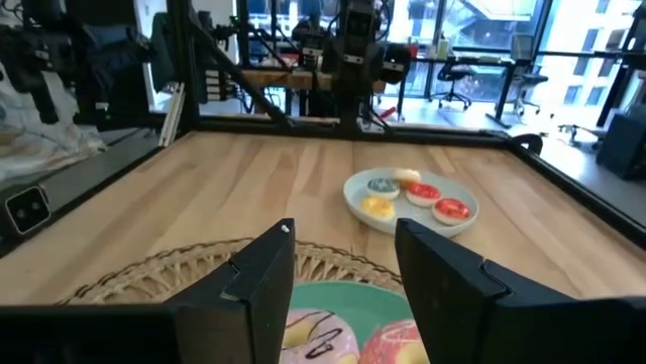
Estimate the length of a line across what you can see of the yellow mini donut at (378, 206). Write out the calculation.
Actual span: about 4.4 cm
Opposite edges: (360, 203), (394, 212)
Apparent span = sqrt((394 - 360)^2 + (212 - 203)^2) = 35 px
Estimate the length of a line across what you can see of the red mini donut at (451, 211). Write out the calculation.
Actual span: about 4.8 cm
Opposite edges: (433, 211), (470, 211)
Apparent span = 470 - 433 = 37 px
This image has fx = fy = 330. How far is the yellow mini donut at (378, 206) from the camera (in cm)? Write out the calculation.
Depth = focal length * actual span / apparent span = 330 * 4.4 / 35 = 41.5 cm
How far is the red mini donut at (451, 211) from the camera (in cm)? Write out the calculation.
Depth = focal length * actual span / apparent span = 330 * 4.8 / 37 = 42.8 cm
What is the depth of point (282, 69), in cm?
175.6
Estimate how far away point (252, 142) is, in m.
0.69
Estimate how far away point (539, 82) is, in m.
3.92
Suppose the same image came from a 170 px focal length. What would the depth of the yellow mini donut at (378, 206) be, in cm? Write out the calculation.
Depth = focal length * actual span / apparent span = 170 * 4.4 / 35 = 21.4 cm
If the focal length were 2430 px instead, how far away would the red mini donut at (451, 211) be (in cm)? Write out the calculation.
Depth = focal length * actual span / apparent span = 2430 * 4.8 / 37 = 315.2 cm
